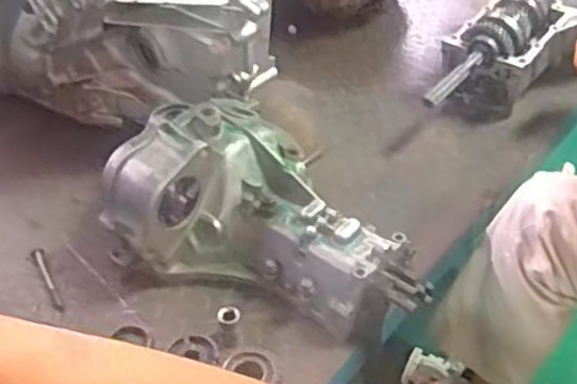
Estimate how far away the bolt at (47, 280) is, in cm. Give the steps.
Edges: (35, 248), (58, 312)
Physical size ≈ 8.2 cm
Size in pixels = sqrt((58 - 35)^2 + (312 - 248)^2) = 68 px
Focal length ≈ 740 px
Distance = focal length * physical size / size in pixels = 740 * 8.2 / 68 = 89.2 cm
